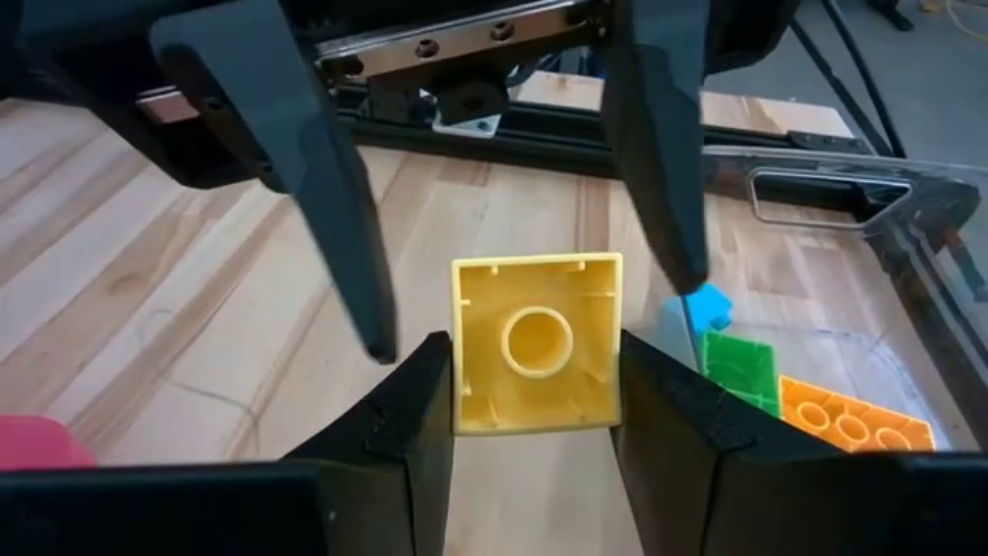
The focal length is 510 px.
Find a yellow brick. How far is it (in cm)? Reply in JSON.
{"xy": [537, 343], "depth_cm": 9.2}
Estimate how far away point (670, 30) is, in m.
0.102
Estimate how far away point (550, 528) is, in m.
0.209
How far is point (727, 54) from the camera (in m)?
0.143
